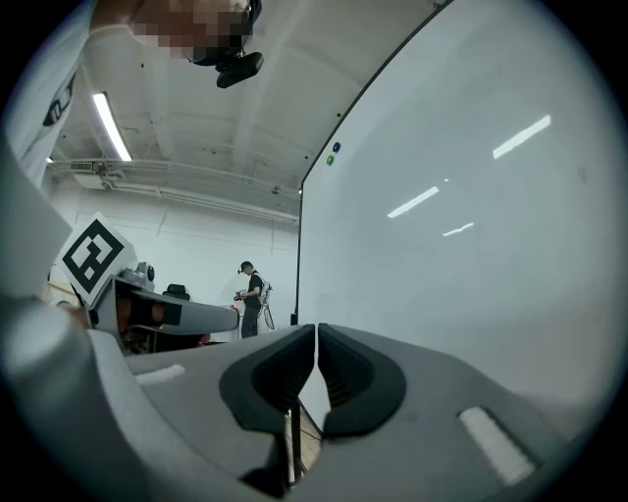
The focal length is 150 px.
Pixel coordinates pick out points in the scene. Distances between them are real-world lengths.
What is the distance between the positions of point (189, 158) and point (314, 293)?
12.461 feet

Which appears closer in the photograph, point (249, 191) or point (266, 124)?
point (266, 124)

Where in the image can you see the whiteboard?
(461, 195)

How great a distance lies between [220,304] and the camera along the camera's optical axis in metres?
2.436

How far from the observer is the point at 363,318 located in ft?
0.722

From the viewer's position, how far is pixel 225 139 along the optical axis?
2.124 meters

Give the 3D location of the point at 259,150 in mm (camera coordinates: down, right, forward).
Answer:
(-1932, -1070, 2489)

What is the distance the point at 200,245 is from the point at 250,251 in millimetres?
1013

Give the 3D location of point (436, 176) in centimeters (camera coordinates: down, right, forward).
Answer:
(-8.4, 14.2, 13.4)

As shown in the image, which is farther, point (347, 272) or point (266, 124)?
point (266, 124)

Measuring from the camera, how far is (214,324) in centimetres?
12.0

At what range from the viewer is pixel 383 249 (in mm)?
204

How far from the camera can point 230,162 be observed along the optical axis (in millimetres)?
2629

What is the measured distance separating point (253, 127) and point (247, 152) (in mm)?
548

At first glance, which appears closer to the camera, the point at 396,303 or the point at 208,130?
the point at 396,303

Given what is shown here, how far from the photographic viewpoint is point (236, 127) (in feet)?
6.410

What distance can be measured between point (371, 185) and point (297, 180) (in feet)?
11.352

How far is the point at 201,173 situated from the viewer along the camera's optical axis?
8.091ft
